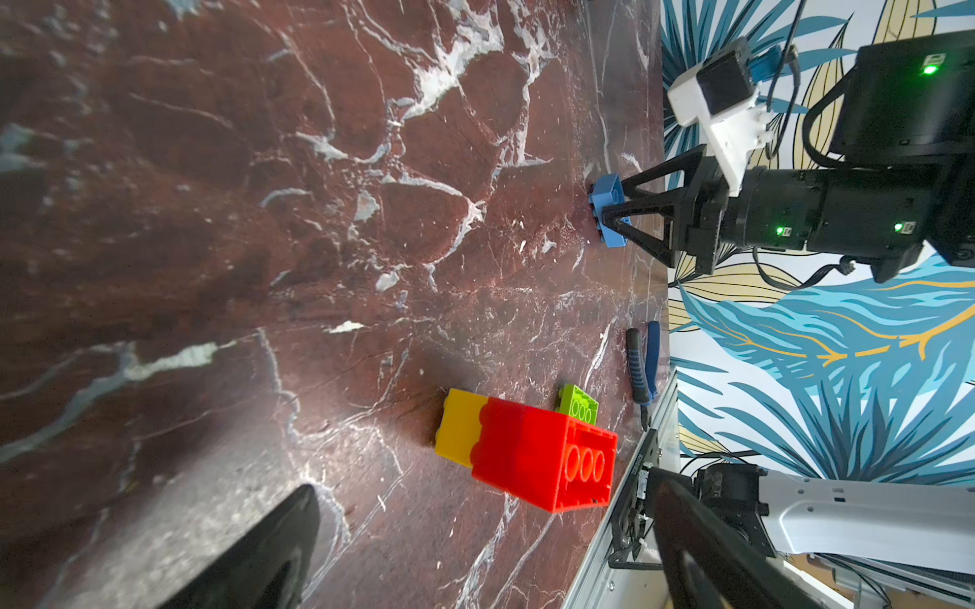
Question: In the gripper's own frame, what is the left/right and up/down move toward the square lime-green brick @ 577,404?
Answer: The sideways and vertical offset from the gripper's axis to the square lime-green brick @ 577,404 is 7.9 centimetres right and 12.2 centimetres down.

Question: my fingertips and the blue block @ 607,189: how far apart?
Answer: 30.3 centimetres.

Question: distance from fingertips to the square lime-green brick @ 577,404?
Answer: Around 22.2 centimetres to the square lime-green brick @ 577,404.

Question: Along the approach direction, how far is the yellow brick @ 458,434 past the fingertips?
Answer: Around 6.1 centimetres forward.

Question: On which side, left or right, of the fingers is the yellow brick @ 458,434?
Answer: Easy: left.

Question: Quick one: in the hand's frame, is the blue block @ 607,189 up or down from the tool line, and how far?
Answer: The up/down move of the end effector in its own frame that lines it up with the blue block @ 607,189 is 3.2 centimetres up.

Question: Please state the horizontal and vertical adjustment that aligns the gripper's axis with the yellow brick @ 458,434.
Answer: The in-plane displacement from the gripper axis to the yellow brick @ 458,434 amounts to 1.4 centimetres left and 4.2 centimetres down.

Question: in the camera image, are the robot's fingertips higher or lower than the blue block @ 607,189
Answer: In the camera image, the robot's fingertips appear lower than the blue block @ 607,189.

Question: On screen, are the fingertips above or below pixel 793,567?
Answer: The fingertips appear above pixel 793,567 in the image.

